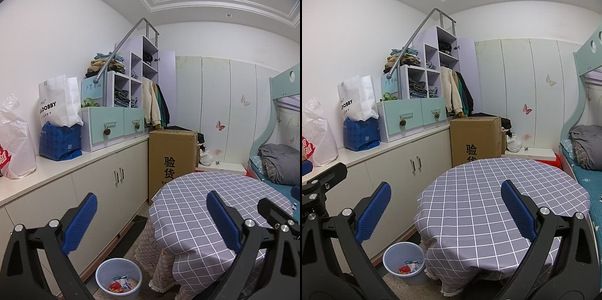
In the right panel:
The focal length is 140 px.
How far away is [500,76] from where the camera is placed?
1.594m

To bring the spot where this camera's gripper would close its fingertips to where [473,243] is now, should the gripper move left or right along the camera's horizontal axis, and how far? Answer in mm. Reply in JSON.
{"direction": "right", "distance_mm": 52}

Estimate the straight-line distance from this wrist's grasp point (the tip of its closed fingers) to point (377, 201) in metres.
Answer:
0.067

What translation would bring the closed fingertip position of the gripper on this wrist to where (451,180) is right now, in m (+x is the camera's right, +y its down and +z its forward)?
(0.002, 0.088, 0.412)

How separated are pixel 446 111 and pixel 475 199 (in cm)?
124.5

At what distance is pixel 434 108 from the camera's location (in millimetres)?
1319

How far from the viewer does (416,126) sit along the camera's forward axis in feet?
3.750

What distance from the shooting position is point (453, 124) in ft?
4.398

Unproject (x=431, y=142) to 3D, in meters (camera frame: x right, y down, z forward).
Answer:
(-0.168, -0.065, 1.190)

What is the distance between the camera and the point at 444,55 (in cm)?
141.3

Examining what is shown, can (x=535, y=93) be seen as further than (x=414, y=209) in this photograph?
Yes

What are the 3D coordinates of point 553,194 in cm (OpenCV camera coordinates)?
(33.3, 14.8, 36.1)

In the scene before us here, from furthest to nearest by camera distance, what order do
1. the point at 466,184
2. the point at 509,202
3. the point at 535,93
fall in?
the point at 535,93, the point at 466,184, the point at 509,202

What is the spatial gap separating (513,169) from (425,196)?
15.07 inches

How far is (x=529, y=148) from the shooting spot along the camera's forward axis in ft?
5.420

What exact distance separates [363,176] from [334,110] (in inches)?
25.05

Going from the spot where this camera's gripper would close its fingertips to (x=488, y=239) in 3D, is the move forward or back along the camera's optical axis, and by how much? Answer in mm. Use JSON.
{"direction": "forward", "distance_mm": 135}

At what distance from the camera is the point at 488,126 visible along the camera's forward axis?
46.87 inches

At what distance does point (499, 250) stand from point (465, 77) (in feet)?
6.294

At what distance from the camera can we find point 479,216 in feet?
1.134

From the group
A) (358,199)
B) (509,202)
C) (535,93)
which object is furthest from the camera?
(535,93)

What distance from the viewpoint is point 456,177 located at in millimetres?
561

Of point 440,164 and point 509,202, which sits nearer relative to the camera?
point 509,202

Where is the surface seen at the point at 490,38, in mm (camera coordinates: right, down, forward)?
(539, -1499, 1446)

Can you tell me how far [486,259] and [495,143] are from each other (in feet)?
3.595

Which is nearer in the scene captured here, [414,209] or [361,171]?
[361,171]

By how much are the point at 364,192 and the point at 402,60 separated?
1046 millimetres
